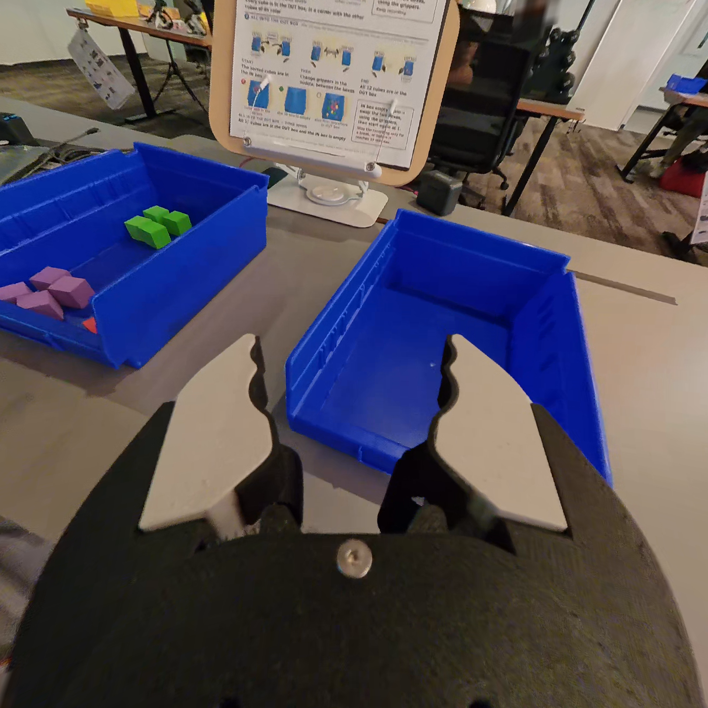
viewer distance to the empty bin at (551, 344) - 12 in
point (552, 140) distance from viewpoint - 159 in
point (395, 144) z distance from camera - 17 in
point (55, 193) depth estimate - 14 in
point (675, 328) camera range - 18 in
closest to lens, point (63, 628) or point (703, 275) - Point (63, 628)
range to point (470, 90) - 66 in
